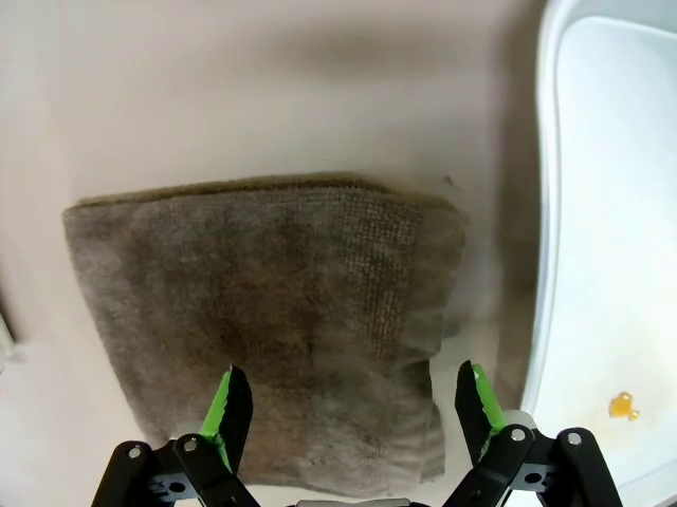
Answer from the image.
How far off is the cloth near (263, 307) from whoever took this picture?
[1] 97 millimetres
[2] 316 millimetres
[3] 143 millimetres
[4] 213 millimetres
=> [3]
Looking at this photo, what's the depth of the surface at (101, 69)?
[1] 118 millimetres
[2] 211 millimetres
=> [1]
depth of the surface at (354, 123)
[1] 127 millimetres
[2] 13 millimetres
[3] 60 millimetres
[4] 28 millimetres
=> [1]
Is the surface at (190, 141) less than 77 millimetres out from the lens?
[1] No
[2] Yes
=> [1]
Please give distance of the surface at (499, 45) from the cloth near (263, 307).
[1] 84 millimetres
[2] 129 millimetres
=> [2]
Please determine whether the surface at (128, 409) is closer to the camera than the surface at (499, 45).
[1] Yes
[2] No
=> [2]
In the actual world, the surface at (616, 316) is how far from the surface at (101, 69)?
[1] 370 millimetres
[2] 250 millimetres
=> [2]
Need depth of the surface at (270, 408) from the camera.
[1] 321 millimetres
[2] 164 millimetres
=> [2]
